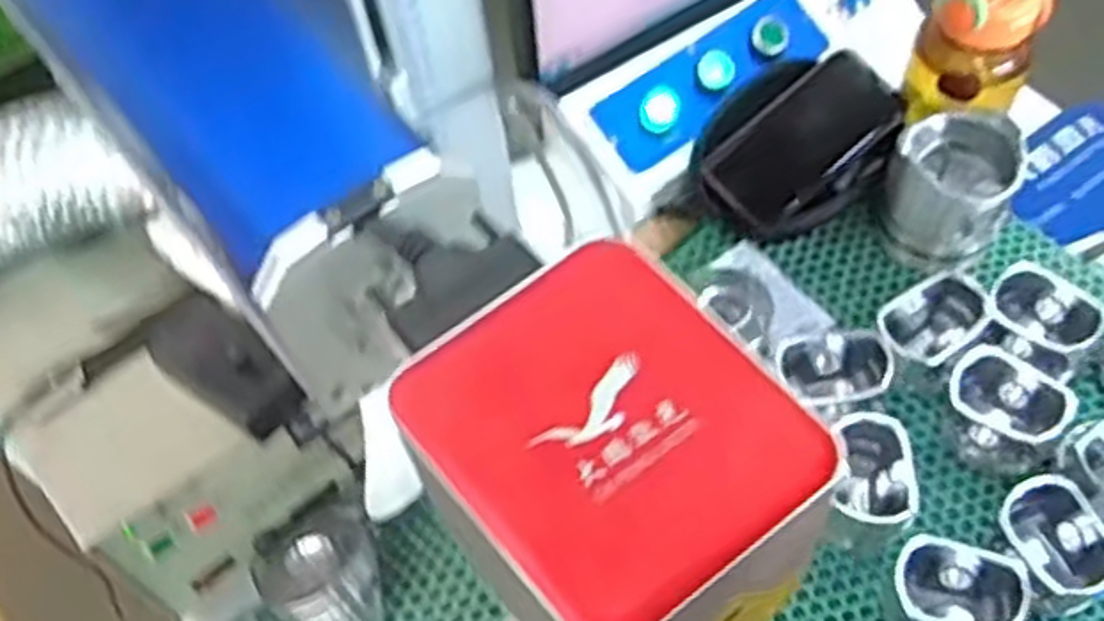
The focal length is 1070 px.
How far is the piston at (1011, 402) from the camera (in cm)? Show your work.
Edge pixels: (998, 346), (998, 475)
Real size: about 8.7 cm
Apparent size = 475 - 346 = 129 px
Depth = focal length * real size / apparent size = 1070 * 8.7 / 129 = 72.2 cm
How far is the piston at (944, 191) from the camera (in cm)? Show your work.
Edge pixels: (952, 113), (952, 265)
Real size: about 11.1 cm
Apparent size = 265 - 113 = 152 px
Depth = focal length * real size / apparent size = 1070 * 11.1 / 152 = 78.1 cm
